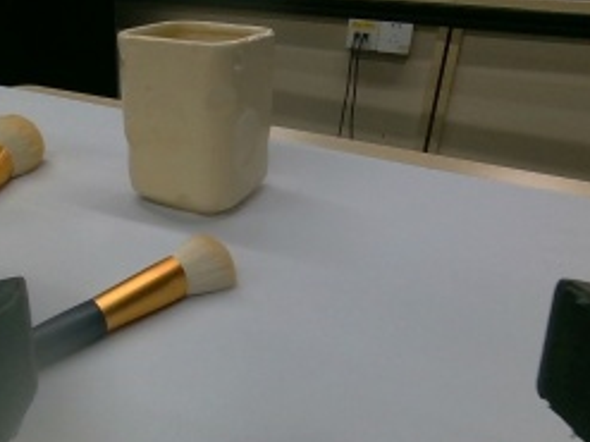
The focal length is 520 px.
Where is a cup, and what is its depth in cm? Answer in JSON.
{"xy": [194, 63], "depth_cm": 29.1}
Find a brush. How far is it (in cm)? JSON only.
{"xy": [8, 158], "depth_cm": 37.9}
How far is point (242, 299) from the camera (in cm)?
26.5
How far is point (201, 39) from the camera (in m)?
0.36
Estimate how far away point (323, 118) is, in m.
1.58
